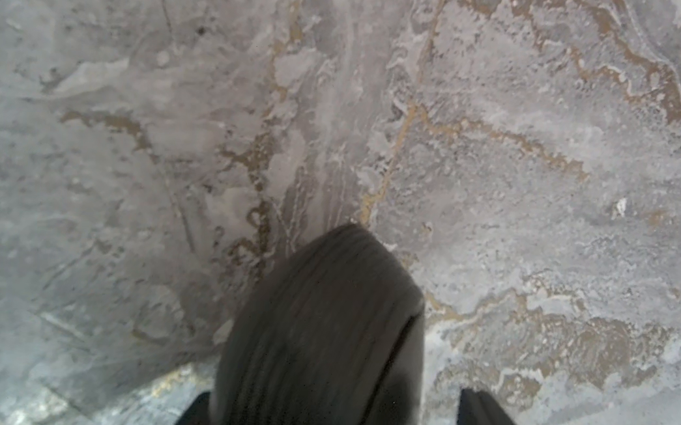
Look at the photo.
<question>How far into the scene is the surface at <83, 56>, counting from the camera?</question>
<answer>9 cm</answer>
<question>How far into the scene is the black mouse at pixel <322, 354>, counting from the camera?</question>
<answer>8 cm</answer>
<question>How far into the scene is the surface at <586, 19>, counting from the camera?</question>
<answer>13 cm</answer>
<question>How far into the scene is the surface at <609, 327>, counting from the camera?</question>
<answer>18 cm</answer>
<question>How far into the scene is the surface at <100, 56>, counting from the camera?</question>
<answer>9 cm</answer>
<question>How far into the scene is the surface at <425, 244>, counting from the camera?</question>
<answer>13 cm</answer>
